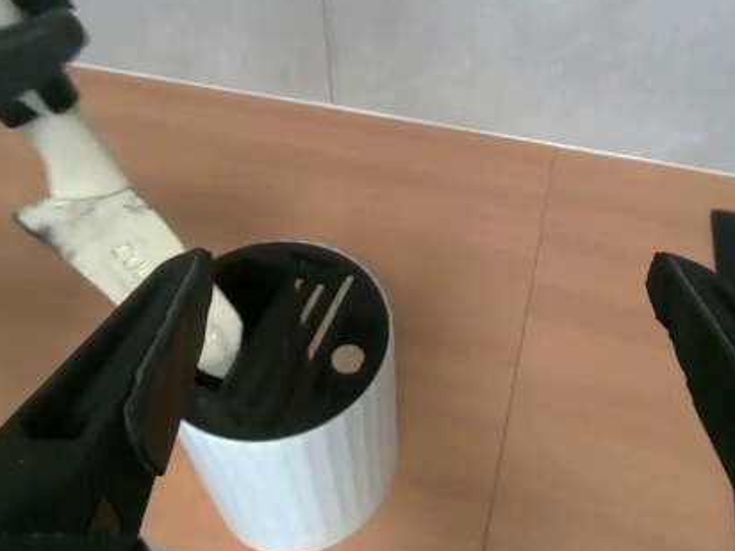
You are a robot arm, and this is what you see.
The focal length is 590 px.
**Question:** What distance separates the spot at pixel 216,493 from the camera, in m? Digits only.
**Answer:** 0.398

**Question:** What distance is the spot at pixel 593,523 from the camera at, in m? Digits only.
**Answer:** 0.465

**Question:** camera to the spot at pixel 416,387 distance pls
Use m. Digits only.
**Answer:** 0.558

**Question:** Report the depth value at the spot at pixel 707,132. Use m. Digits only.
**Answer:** 0.682

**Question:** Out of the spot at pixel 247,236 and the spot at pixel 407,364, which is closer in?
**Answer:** spot at pixel 407,364

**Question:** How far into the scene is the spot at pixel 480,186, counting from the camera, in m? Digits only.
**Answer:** 0.747

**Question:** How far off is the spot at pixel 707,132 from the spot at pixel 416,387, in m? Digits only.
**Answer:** 0.476

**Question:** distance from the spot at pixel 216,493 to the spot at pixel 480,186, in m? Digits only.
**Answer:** 0.504

